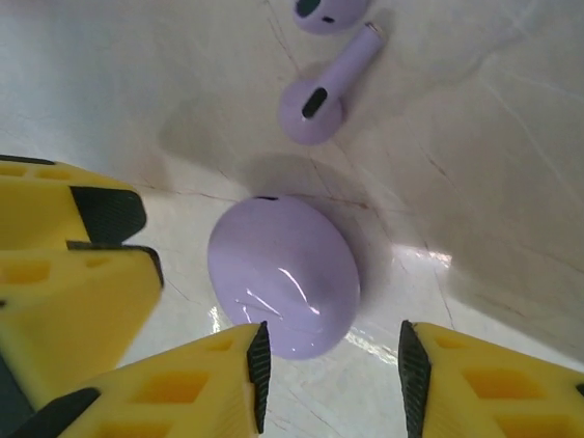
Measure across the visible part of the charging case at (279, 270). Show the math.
Real size ≈ 4.8 cm
Opposite edges: (217, 223), (351, 324)
Size in pixels = √((351 - 217)² + (324 - 223)²) = 168 px
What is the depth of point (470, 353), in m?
0.07
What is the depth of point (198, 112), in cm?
13.2
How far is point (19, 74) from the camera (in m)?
0.19
